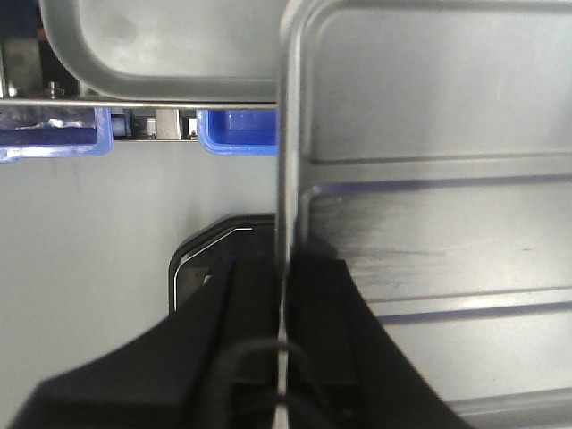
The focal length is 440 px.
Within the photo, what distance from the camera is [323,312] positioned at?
0.09 m

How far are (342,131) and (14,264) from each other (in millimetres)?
1083

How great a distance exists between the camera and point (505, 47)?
0.393 ft

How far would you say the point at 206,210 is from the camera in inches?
39.27

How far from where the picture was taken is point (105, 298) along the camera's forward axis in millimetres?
1037

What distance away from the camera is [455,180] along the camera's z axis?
13.1 cm

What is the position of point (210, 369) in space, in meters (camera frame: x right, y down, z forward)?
(-0.010, 0.028, 0.071)

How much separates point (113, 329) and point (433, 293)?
41.31 inches

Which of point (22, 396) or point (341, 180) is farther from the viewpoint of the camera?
point (22, 396)

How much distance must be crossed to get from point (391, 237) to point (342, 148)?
0.110 feet

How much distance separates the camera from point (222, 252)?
0.88 meters

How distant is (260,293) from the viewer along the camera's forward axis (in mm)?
98

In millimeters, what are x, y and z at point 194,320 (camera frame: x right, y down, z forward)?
(-15, 24, 83)

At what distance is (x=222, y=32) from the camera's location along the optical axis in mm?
215

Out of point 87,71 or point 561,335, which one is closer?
point 561,335

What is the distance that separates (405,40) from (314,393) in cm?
9.0

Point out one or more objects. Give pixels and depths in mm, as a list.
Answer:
- deeper metal pan (161, 44): 212 mm

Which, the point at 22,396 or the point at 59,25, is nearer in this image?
the point at 59,25
